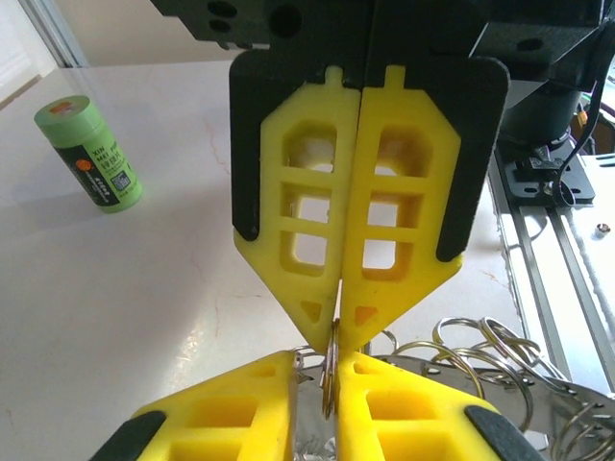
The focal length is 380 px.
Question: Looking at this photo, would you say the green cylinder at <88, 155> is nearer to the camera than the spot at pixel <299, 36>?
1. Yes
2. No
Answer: 2

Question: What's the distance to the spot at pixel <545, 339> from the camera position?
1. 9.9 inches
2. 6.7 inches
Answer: 1

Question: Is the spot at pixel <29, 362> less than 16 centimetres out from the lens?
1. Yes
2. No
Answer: 2

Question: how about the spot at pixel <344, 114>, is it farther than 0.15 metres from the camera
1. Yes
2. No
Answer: 2

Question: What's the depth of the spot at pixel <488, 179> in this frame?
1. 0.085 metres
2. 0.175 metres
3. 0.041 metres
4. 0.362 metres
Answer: 4

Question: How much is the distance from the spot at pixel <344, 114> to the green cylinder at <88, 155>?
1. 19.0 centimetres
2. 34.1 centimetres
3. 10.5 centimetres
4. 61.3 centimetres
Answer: 2

